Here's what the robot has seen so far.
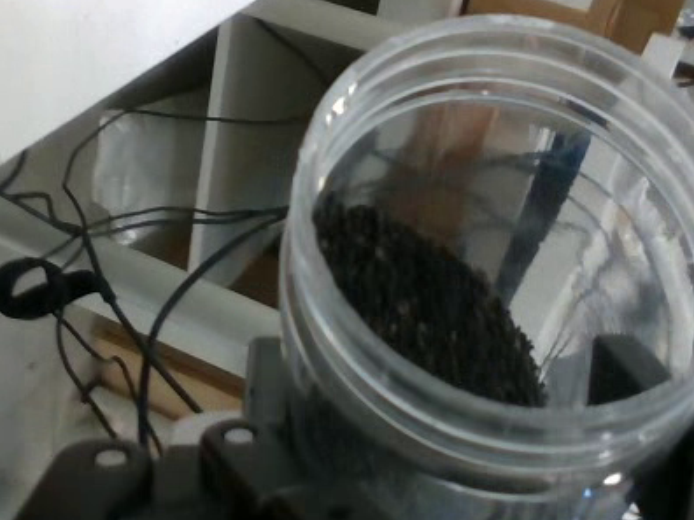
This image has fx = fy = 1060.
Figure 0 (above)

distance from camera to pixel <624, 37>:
1.3 m
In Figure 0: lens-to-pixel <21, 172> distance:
1.3 m
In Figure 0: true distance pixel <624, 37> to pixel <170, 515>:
1.2 m
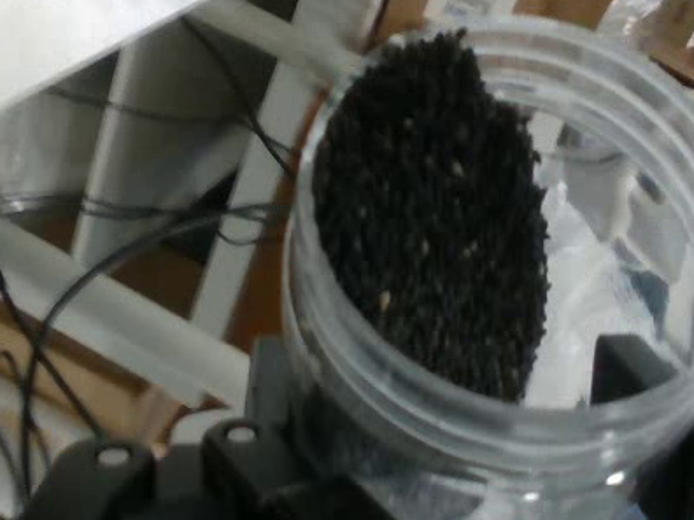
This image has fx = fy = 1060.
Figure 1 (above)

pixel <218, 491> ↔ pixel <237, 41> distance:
1.2 m
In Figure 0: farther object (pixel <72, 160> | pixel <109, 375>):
Pixel <109, 375>
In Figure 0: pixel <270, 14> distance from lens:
1.2 m
